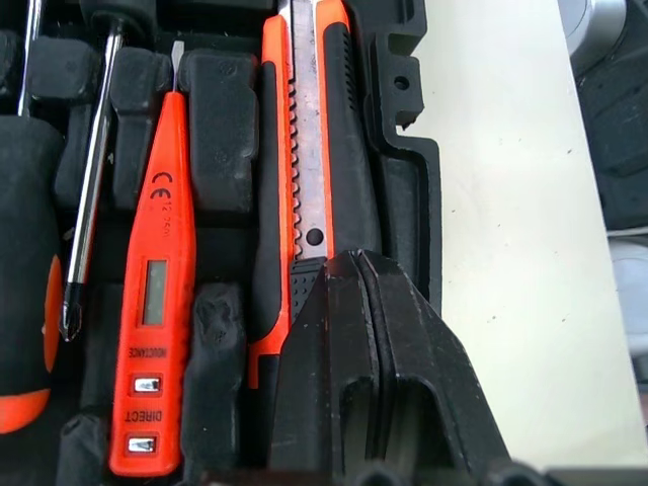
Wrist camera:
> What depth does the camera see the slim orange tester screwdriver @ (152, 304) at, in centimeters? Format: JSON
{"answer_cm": 10.1}
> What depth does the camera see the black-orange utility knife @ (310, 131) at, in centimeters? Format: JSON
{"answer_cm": 12.3}
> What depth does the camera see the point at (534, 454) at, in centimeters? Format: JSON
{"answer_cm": 13.6}
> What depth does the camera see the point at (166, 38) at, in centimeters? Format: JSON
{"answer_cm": 13.4}
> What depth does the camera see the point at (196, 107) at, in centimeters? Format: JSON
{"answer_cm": 11.4}
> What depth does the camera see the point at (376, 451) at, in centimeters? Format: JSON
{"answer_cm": 6.4}
